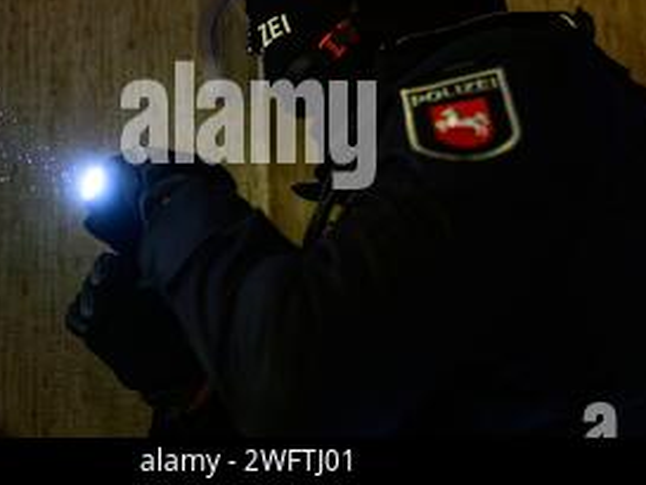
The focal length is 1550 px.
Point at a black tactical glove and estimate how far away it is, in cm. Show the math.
Position in the image: (136, 334)
Edges: (91, 273), (188, 405)
Size in the image = sqrt((188 - 91)^2 + (405 - 273)^2) = 164 px
True size: about 12.5 cm
Distance from the camera = focal length * true size / size in the image = 1550 * 12.5 / 164 = 118.1 cm
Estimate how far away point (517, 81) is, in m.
1.038
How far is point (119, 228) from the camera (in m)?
1.151
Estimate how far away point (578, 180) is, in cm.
101.8
